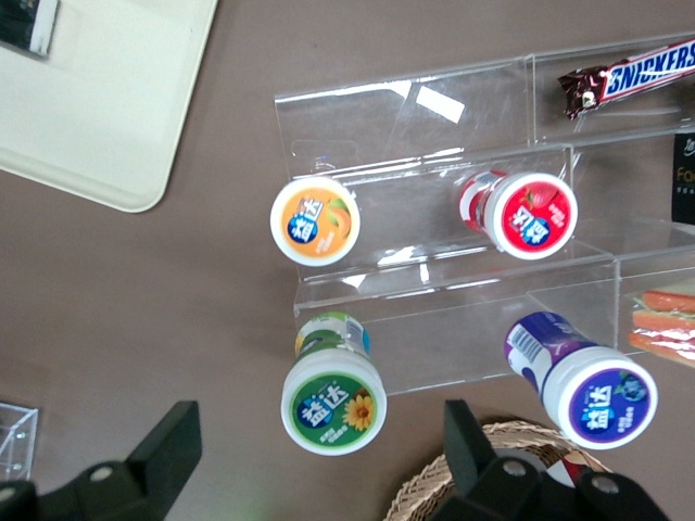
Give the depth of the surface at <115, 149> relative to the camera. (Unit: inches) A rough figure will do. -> About 16 inches.
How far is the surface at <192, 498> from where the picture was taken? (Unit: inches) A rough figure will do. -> Maybe 19 inches.
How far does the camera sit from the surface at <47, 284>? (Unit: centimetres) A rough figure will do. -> I'd estimate 43 centimetres.
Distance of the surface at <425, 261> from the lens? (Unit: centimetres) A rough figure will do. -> I'd say 44 centimetres.
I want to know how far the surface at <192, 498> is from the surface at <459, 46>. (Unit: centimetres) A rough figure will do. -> 58 centimetres or so.
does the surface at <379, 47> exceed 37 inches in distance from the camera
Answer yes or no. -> no
